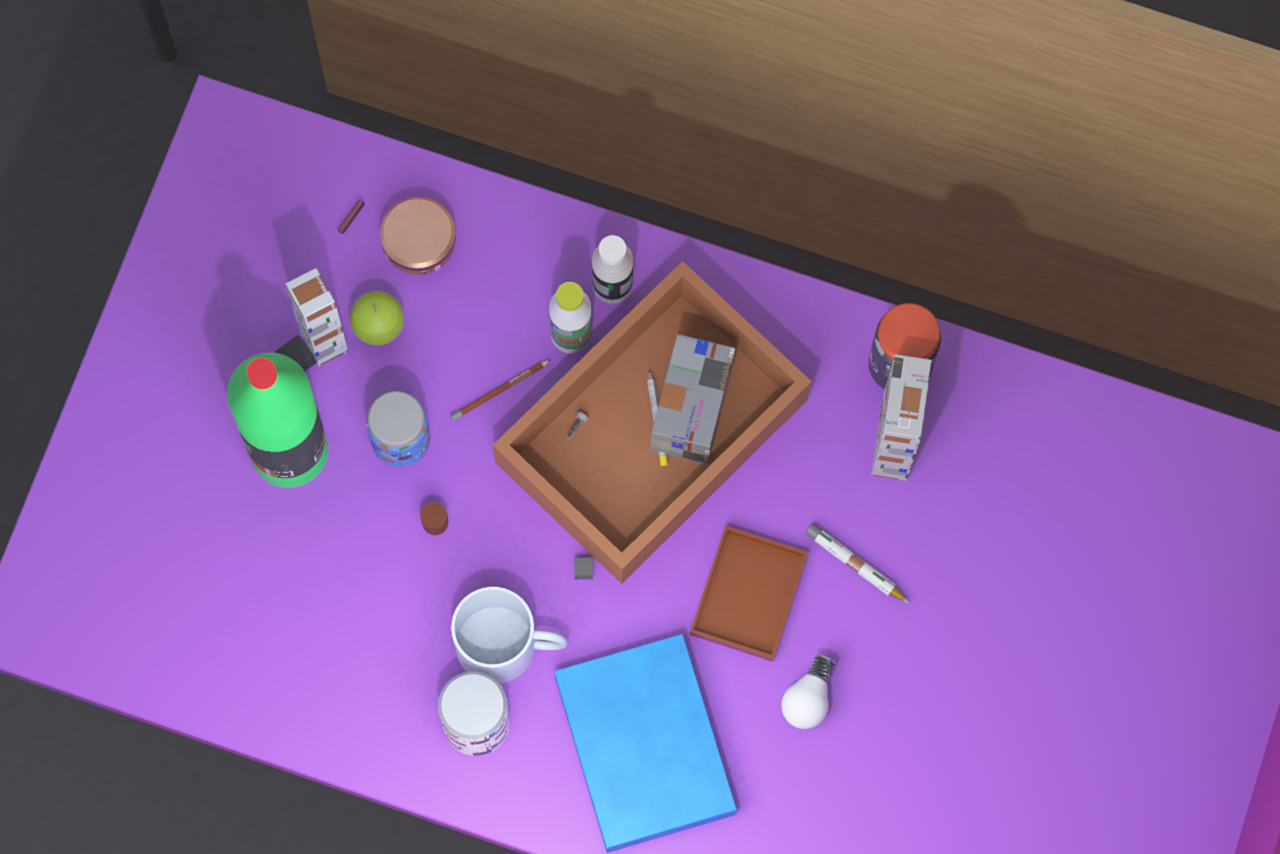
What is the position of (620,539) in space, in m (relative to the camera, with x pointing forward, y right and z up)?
(3.730, -0.022, -0.126)

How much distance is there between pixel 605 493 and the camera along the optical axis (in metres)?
3.744

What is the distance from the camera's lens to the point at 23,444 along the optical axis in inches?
178.34

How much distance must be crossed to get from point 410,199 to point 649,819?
2.494ft

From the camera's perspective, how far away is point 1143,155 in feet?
12.775

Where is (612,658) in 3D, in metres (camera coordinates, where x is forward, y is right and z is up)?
(3.656, -0.030, -0.253)

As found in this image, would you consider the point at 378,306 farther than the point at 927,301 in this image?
No

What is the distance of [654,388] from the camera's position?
3770 mm

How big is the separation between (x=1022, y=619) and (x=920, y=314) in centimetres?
36.0

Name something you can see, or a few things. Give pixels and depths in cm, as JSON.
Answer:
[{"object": "can", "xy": [418, 236], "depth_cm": 378.9}, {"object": "bulb", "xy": [809, 695], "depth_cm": 363.7}]

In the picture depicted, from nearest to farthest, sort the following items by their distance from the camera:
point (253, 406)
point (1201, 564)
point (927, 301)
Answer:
point (253, 406)
point (1201, 564)
point (927, 301)

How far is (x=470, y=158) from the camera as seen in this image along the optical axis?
4.645 m

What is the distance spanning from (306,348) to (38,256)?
0.970m

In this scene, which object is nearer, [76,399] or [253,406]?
[253,406]

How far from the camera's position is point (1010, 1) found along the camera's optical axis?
3616 millimetres

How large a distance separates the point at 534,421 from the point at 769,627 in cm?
34.7

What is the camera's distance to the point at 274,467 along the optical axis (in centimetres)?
366.3

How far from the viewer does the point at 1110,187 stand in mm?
4021
